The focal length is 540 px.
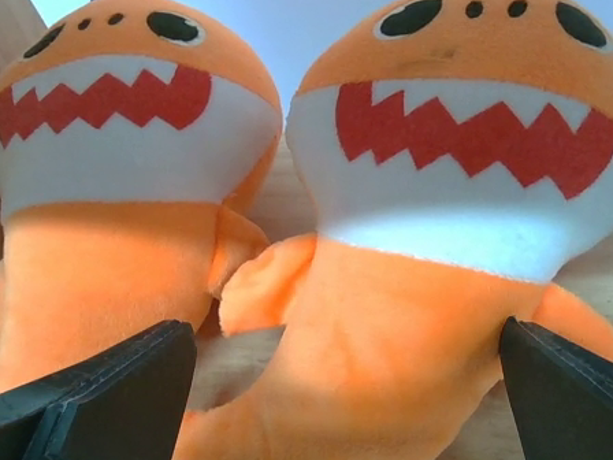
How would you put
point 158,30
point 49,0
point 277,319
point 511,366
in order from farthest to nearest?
point 49,0 → point 158,30 → point 277,319 → point 511,366

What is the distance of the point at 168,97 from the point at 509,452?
0.551 ft

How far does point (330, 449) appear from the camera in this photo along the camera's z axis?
0.137 metres

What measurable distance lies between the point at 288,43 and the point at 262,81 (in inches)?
6.15

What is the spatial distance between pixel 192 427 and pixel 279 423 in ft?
0.099

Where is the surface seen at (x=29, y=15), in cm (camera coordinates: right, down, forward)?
(-13.1, -10.1, 27.0)

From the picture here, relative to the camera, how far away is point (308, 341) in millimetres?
150

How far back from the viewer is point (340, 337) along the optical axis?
0.146 meters

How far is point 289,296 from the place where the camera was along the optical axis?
172 mm

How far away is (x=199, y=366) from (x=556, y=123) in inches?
6.18

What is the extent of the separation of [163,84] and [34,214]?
0.062 metres

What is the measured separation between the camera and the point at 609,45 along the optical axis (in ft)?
0.459

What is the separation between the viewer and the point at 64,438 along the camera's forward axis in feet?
0.279

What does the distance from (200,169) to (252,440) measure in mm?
99

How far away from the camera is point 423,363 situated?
139 millimetres

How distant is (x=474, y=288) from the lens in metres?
0.139

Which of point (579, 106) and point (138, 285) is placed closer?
point (579, 106)

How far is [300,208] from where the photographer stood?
0.251m

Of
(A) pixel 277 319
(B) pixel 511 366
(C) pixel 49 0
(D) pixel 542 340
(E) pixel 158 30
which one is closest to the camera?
(D) pixel 542 340

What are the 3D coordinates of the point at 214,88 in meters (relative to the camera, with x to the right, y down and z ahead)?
(-0.034, -0.053, 0.207)

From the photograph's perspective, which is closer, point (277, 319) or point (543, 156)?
point (543, 156)

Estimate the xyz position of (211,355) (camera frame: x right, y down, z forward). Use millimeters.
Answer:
(-38, 50, 218)

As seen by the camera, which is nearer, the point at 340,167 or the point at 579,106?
the point at 579,106
